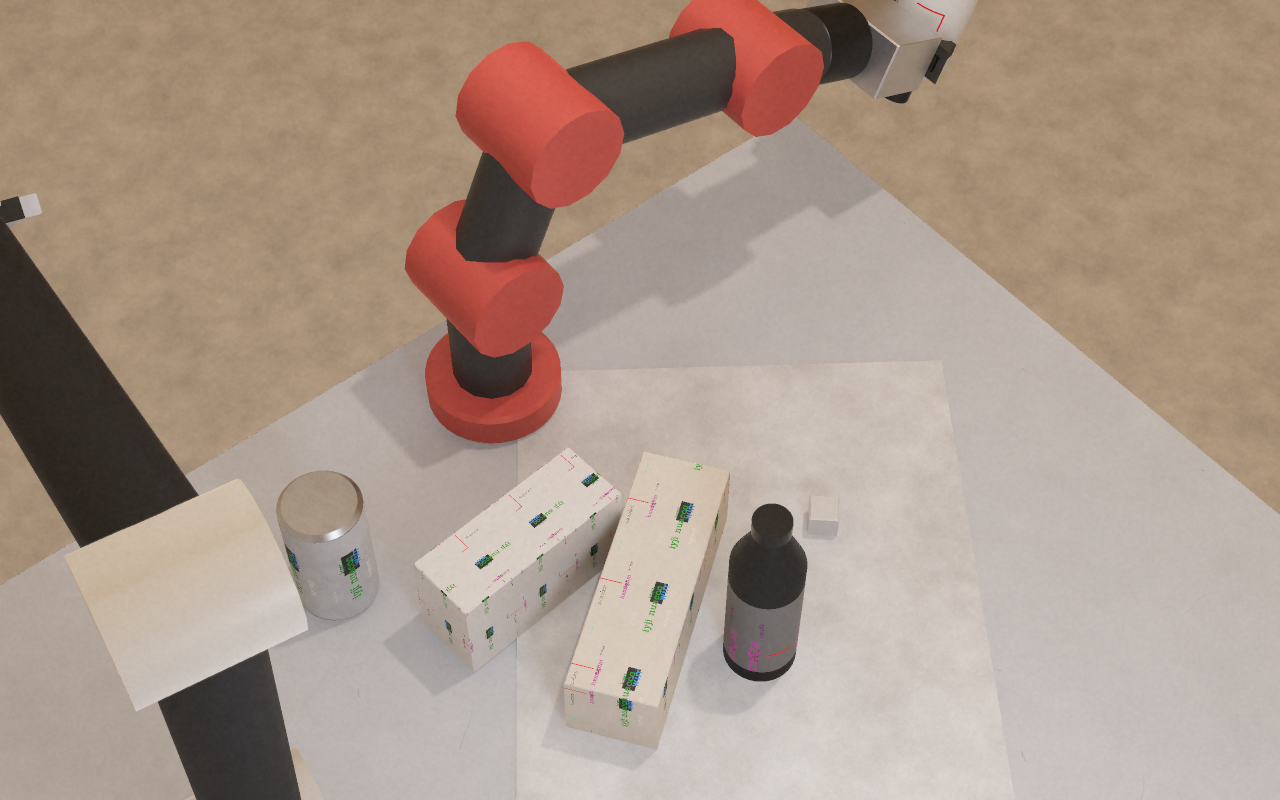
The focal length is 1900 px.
1. Pixel (231, 773) or the box at (518, 558): which one is farther away from the camera?
The box at (518, 558).
2. Pixel (542, 51) or pixel (720, 145): which one is farther away from the camera?
Pixel (720, 145).
3. Pixel (743, 119) or pixel (822, 101): which one is farther away from the camera?
Pixel (822, 101).
4. What's the spatial distance between the box at (518, 558) and the bottle at (764, 597)?
0.20 meters.
